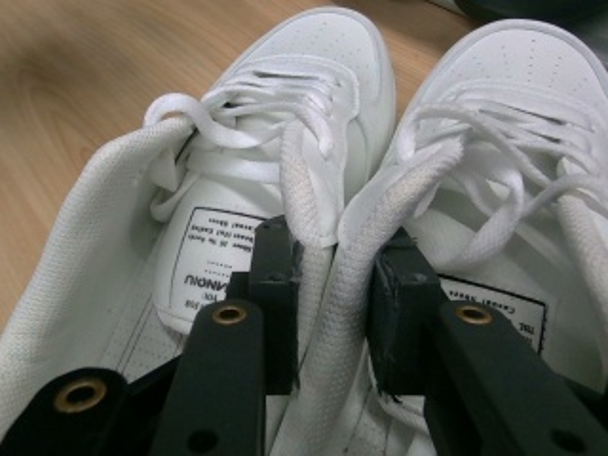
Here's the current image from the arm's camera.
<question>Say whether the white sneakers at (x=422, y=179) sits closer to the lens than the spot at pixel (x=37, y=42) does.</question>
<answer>Yes</answer>
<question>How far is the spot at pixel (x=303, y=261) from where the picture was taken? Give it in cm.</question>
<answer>9.8</answer>
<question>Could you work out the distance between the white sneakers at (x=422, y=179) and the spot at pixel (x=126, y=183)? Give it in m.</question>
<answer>0.081</answer>
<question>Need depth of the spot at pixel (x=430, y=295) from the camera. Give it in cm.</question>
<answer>7.7</answer>
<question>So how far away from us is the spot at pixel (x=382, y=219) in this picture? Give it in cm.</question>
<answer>9.4</answer>
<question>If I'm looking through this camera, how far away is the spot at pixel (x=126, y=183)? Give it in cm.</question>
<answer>11.7</answer>
